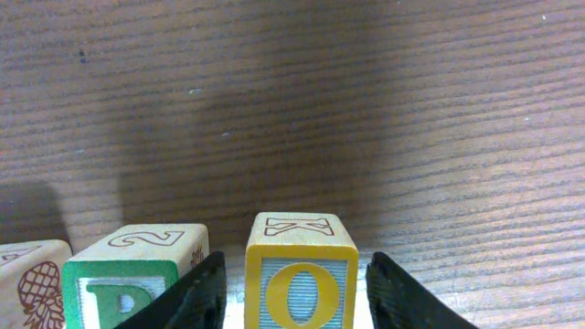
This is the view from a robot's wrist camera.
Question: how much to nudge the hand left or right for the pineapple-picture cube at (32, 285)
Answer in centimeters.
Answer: It's 7.7 cm to the left.

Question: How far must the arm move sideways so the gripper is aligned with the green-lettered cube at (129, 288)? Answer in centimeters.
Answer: My estimate is 4.2 cm to the left.

